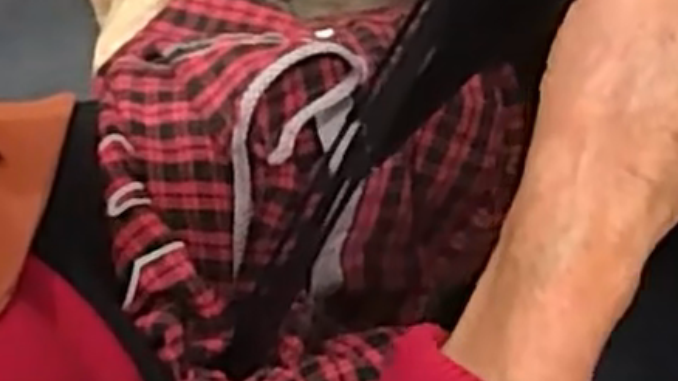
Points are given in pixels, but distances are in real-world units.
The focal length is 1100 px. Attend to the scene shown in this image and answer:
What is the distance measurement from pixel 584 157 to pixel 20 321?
222 millimetres

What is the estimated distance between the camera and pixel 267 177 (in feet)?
1.839

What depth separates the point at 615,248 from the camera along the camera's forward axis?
0.886 ft

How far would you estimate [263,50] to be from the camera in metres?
0.551

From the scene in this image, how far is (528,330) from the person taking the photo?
26.8 cm

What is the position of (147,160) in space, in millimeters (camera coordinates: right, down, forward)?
(-92, -15, 545)

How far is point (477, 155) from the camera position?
622 millimetres

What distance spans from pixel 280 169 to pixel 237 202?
0.098ft

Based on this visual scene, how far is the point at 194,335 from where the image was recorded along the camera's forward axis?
20.79 inches

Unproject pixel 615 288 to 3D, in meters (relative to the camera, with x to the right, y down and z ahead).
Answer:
(0.069, 0.025, 0.269)

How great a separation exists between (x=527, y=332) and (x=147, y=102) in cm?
34.1

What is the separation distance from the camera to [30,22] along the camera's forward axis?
4.121 ft

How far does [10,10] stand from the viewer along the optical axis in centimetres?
126.5

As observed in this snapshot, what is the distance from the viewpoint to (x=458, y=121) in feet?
1.994

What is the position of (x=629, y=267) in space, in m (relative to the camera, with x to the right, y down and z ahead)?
(0.073, 0.019, 0.272)

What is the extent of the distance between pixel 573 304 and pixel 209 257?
0.987ft

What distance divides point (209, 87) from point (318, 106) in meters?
0.055
